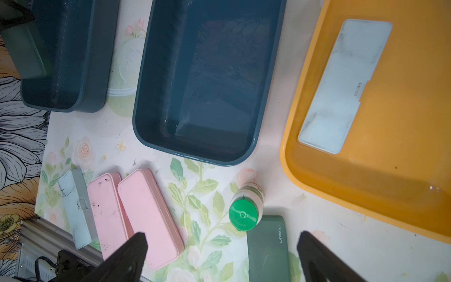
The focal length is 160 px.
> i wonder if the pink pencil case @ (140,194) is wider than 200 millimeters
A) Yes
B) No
B
